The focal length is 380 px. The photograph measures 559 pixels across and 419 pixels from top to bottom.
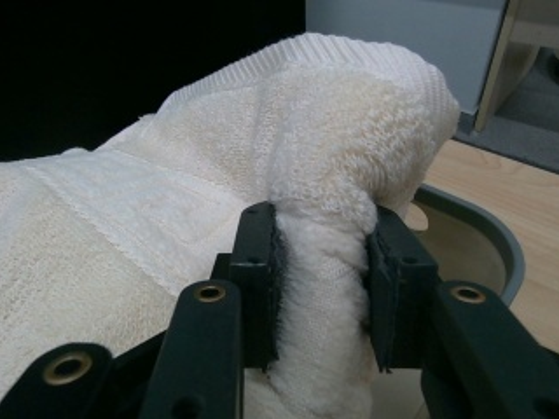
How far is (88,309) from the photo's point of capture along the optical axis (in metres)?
0.09

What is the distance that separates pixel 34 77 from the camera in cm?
73.5

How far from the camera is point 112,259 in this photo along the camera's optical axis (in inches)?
3.86

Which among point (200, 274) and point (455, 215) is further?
point (455, 215)

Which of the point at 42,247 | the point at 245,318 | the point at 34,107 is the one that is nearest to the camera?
the point at 245,318

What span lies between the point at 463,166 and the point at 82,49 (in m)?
0.77

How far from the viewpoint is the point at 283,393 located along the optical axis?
0.257ft

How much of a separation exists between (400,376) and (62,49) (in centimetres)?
83.7

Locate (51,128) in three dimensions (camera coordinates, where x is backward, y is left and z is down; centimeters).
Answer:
(-81.0, 48.7, -17.4)

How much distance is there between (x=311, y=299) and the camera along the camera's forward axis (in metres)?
0.08

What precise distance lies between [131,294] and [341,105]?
69 mm

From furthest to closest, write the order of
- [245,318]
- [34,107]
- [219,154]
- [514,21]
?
1. [514,21]
2. [34,107]
3. [219,154]
4. [245,318]

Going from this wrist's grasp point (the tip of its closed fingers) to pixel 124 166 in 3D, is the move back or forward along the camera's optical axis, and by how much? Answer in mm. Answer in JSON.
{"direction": "forward", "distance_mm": 37}

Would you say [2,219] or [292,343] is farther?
[2,219]

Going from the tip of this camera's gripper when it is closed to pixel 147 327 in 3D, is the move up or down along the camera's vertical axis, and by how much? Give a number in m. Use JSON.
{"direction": "down", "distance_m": 0.021}

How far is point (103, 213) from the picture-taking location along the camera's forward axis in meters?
0.11

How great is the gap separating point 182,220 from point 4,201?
0.216 feet

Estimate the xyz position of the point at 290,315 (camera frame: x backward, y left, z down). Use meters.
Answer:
(-0.084, -0.003, 0.023)

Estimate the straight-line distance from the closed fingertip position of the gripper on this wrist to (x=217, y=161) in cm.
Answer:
4.3

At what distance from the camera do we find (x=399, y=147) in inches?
3.61

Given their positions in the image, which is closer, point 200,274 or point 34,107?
point 200,274

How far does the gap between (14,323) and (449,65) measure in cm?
137.7

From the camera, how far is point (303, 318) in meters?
0.08

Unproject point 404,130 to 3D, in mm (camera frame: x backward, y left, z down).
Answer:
(-91, -30, -19)

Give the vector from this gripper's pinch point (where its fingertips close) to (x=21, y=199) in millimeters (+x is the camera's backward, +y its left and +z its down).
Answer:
(-12, 94, -10)

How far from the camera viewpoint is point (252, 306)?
2.96 inches

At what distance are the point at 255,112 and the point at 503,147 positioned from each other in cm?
135.5
